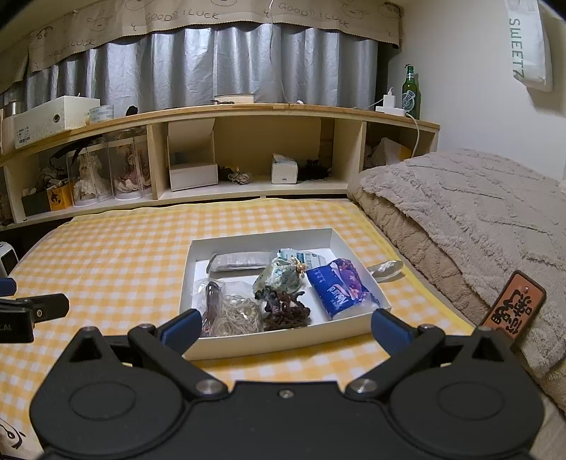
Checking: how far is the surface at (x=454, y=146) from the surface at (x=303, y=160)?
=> approximately 0.630m
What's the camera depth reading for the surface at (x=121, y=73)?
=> approximately 0.768m
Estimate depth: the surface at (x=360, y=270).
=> approximately 0.481m
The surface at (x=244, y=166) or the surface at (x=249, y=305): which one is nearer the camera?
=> the surface at (x=249, y=305)
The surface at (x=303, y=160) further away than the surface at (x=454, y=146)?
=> yes
